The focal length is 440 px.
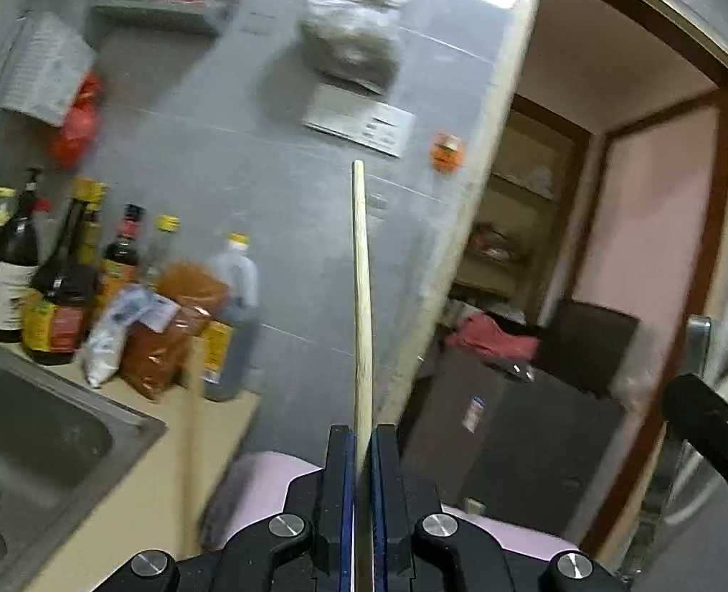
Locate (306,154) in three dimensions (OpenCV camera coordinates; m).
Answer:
(-0.095, -0.237, 0.707)

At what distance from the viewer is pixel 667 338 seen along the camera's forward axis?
1.124 meters

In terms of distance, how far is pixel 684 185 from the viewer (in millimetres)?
1216

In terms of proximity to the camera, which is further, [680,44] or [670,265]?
[670,265]

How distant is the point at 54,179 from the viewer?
0.640 m

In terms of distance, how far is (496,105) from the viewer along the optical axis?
734 mm

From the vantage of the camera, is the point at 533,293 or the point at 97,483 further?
the point at 533,293

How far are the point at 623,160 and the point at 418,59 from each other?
56.98 inches

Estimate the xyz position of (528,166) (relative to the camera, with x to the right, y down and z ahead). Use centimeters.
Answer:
(81.9, -65.4, 203.8)

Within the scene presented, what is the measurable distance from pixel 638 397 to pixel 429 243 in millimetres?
947

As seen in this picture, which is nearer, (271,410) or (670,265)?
(271,410)

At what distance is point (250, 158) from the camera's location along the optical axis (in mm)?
701

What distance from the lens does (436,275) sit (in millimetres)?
748

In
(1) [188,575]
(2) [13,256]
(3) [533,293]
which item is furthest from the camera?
(3) [533,293]

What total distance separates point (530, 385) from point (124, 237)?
1.054 meters

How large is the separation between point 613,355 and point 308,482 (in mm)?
1417

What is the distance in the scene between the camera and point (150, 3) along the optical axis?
0.558m

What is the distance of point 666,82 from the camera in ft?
4.561

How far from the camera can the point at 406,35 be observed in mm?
700

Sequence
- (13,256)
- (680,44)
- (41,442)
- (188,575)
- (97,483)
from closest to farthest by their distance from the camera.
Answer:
(188,575)
(97,483)
(41,442)
(13,256)
(680,44)

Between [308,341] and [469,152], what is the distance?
0.432 metres

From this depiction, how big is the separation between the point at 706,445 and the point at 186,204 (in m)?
0.752

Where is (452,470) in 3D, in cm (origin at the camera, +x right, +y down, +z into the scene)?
(27.0, 51.9, 123.1)
